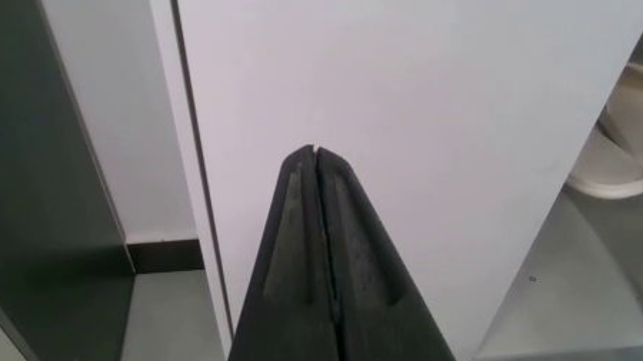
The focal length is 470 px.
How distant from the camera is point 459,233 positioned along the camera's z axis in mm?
326

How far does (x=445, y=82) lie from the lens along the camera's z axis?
24.4 cm

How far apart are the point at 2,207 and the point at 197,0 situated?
258 millimetres

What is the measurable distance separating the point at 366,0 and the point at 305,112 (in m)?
0.063

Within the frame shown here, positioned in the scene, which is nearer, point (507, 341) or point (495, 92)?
point (495, 92)

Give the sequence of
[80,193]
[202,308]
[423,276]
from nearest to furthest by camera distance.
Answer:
[423,276], [80,193], [202,308]

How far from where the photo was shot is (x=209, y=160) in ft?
0.844

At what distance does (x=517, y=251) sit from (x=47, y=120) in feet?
1.389

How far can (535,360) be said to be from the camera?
496mm

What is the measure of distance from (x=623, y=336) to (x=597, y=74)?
365 mm

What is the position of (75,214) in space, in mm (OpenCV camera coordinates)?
(-263, 37, 474)

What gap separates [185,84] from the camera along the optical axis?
0.226 meters

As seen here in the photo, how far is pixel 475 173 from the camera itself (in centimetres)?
28.9

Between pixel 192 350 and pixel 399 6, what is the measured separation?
1.731 feet

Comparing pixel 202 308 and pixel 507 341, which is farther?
pixel 202 308

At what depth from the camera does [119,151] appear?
1.778 feet

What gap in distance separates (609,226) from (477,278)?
11.62 inches

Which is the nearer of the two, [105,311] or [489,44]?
[489,44]

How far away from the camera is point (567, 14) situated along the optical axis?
0.751 feet

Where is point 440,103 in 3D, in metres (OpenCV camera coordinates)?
(0.062, -0.040, 0.252)

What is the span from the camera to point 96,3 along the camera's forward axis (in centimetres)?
42.9

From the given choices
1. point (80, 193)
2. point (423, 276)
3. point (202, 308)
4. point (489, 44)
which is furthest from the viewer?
point (202, 308)

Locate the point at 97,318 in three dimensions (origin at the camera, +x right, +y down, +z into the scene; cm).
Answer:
(-26.0, 16.2, 51.8)
